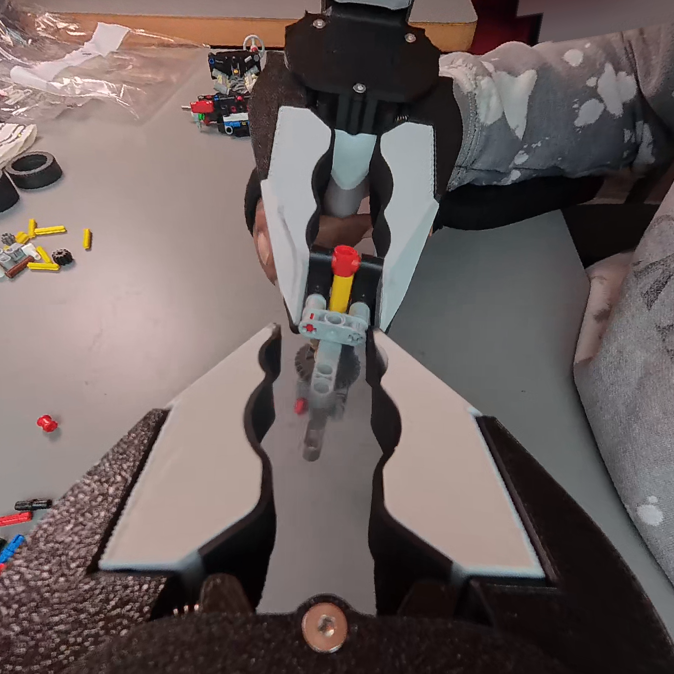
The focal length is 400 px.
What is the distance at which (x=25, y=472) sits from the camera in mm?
204

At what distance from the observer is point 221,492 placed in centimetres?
7.1

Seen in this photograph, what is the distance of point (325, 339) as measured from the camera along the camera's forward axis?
5.81 inches

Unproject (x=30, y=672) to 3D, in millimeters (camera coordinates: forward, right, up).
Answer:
(45, -39, -43)

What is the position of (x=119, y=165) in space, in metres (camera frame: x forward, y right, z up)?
(0.403, -0.216, 0.166)

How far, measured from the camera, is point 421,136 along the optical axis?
18.6cm

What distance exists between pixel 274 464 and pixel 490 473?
153 mm

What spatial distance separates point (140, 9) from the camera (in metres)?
0.60

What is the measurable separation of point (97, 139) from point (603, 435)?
1.729 feet

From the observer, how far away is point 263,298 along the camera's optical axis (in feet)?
0.95

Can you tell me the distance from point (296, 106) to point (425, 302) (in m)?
0.15

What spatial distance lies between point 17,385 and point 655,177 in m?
0.65

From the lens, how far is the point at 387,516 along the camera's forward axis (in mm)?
68

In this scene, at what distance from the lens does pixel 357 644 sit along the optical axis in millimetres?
47

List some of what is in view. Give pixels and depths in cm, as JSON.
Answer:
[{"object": "part-built chassis", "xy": [229, 99], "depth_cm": 42.4}, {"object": "grey table", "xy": [119, 329], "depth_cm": 27.0}]
